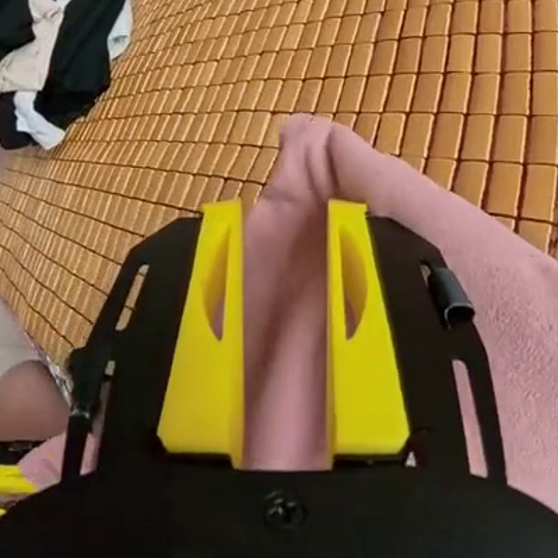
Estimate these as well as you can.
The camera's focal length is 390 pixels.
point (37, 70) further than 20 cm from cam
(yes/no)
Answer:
yes
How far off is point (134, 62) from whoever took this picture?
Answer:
52.0 cm
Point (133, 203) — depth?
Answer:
42.1 cm
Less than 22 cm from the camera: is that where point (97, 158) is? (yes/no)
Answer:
no
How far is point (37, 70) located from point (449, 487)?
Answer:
66.6 cm
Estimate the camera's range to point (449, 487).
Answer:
5.2 cm
